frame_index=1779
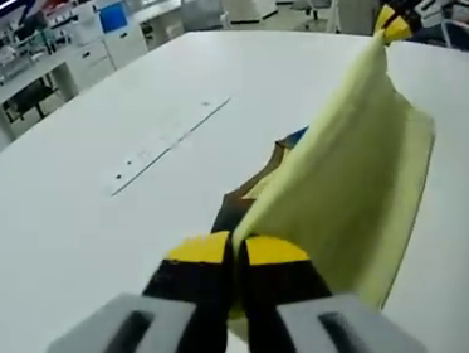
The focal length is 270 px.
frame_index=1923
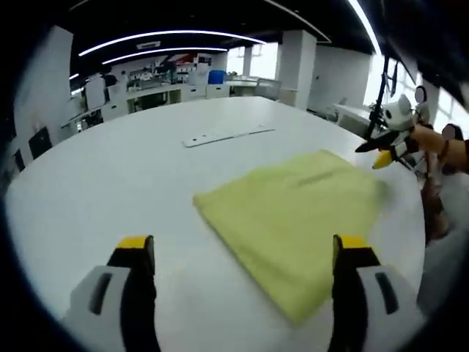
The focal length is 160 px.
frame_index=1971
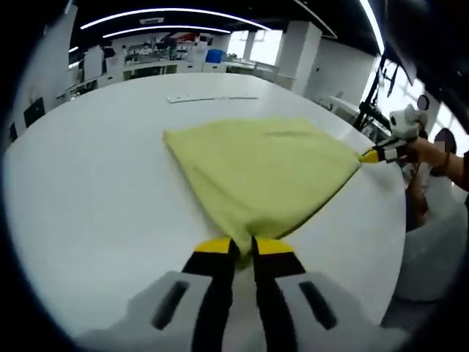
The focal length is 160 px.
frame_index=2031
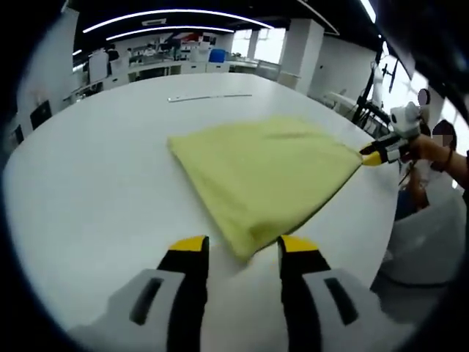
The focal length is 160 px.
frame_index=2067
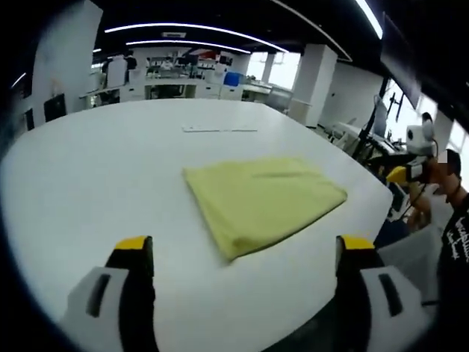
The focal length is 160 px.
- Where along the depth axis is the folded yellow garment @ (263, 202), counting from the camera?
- 30.1 centimetres
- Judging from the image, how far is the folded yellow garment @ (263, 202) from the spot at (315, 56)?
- 485.8 centimetres
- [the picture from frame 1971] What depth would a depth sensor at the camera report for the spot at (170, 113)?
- 29.3 centimetres
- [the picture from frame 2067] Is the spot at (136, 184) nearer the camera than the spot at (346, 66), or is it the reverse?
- the spot at (136, 184)
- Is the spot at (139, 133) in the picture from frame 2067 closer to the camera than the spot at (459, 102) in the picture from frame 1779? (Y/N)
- N
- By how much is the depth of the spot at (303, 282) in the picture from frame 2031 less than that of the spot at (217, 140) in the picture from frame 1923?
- 33.7 centimetres
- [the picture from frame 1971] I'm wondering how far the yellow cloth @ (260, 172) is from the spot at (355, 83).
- 505.6 centimetres
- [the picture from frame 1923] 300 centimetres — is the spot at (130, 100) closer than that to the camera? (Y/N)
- Y
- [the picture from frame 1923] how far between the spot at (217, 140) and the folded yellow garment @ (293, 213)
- 26.9 centimetres
